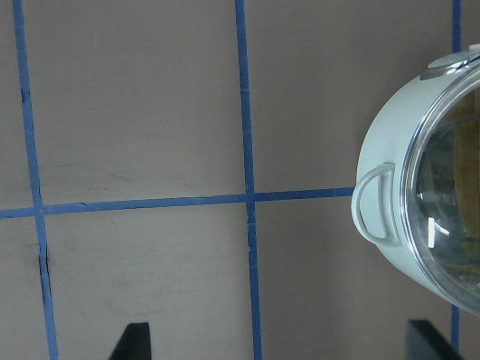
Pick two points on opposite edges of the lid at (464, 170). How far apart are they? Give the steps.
Actual size: about 20.5 cm
Edges: (464, 68), (464, 307)
Apparent size = 307 - 68 = 239 px
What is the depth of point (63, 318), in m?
0.484
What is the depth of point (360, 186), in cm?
36.0
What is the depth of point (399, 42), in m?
0.467
